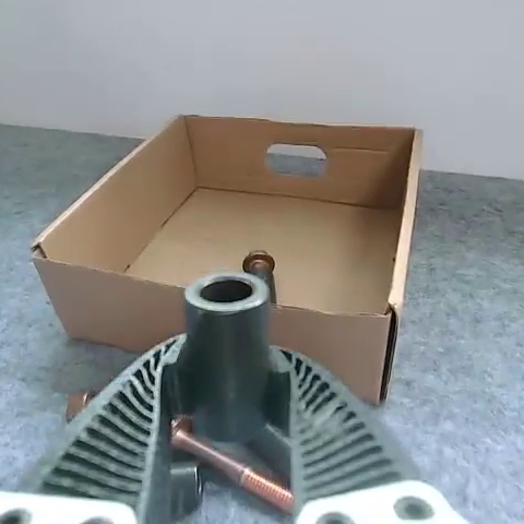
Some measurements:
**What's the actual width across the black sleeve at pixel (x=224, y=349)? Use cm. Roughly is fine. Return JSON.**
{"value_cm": 2}

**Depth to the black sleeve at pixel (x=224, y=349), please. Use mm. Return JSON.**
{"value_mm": 101}

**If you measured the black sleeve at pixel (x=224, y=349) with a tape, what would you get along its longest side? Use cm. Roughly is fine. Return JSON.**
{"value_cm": 4}

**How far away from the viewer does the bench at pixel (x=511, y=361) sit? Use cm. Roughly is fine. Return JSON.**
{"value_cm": 26}

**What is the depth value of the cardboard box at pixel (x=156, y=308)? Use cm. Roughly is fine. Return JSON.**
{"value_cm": 24}

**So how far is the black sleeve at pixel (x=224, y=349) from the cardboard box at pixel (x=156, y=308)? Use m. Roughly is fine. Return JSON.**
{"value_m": 0.14}

